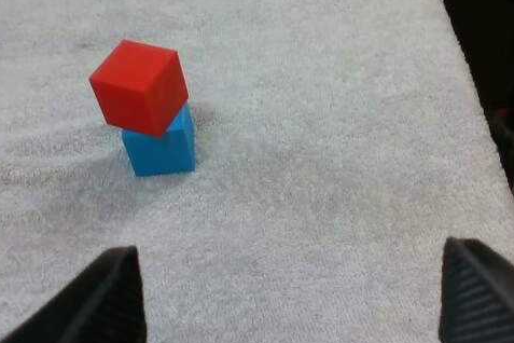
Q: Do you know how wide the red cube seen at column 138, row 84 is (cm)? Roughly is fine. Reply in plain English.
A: Measured across, the red cube seen at column 138, row 84 comes to 6 centimetres.
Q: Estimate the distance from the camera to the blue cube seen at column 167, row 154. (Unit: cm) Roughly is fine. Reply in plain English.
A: From the viewpoint of this photo, the blue cube seen at column 167, row 154 is 42 centimetres away.
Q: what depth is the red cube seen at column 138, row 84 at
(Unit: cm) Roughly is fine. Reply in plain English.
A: The z-distance from the camera to the red cube seen at column 138, row 84 is 38 centimetres.
